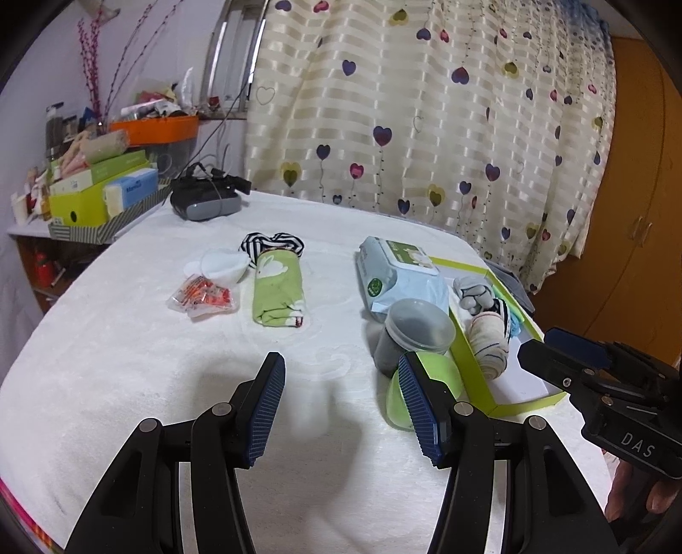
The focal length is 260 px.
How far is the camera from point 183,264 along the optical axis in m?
0.324

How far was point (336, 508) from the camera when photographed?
0.139 meters

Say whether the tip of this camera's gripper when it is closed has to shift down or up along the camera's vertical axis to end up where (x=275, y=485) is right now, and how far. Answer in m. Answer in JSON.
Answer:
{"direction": "down", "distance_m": 0.105}

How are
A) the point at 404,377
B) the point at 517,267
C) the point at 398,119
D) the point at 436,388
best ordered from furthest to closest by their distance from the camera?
the point at 517,267
the point at 398,119
the point at 404,377
the point at 436,388

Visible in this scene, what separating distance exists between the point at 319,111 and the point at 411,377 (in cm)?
72.8

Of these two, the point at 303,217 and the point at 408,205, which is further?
the point at 408,205

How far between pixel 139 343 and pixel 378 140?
0.783m

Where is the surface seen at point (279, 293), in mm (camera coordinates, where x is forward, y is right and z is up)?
(274, -64, -4)

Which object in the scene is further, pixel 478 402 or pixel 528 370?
pixel 478 402

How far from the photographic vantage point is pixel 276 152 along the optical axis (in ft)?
2.105

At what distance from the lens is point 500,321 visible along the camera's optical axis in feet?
0.885

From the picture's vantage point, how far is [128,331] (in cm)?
21.3

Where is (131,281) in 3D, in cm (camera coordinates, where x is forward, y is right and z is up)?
(27.1, -28.0, 1.2)

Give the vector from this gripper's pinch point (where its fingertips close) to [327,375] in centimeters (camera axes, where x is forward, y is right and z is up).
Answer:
(10.9, -1.2, -4.6)

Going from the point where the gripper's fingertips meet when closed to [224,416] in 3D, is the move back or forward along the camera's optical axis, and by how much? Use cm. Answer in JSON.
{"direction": "back", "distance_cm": 6.0}

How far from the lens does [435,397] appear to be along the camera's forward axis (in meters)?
0.082

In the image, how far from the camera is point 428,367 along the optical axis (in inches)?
7.50

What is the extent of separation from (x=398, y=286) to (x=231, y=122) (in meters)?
0.784

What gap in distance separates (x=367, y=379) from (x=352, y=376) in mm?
15

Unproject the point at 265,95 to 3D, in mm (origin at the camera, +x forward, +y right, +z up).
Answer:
(508, -188, 486)

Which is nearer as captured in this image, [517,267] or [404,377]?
[404,377]

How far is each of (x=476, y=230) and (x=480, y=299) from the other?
0.721m

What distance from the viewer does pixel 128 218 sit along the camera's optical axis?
15.66 inches

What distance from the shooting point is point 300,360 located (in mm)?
247

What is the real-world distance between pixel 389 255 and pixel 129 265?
1.218 feet

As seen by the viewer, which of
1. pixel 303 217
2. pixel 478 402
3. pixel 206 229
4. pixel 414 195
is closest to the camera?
pixel 478 402

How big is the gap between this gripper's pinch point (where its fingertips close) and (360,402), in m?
0.115
